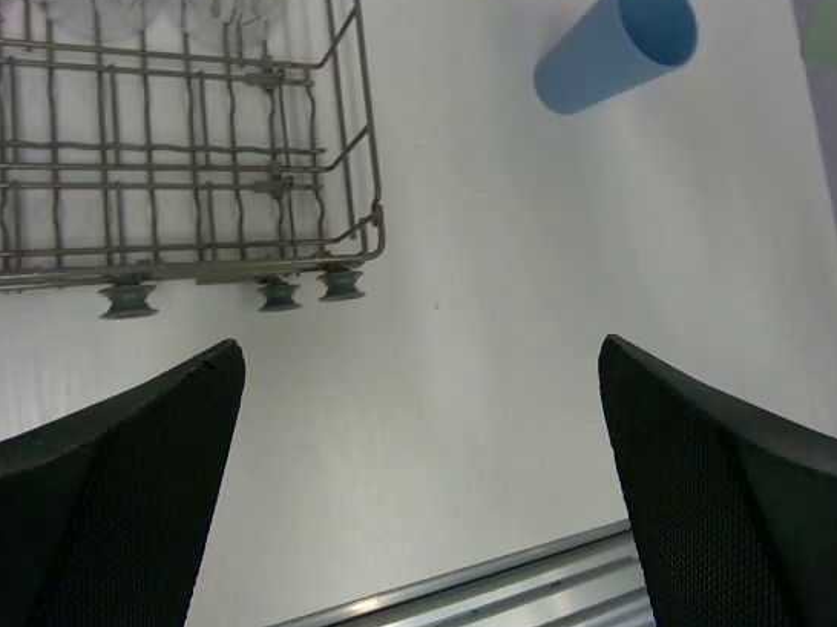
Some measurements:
From the camera's perspective, should a hand pushing the blue cup sideways toward the gripper start on its right or left side? -> Right.
When adding a border on one side to centre the blue cup, which side gets the border, right or left? -> Right.
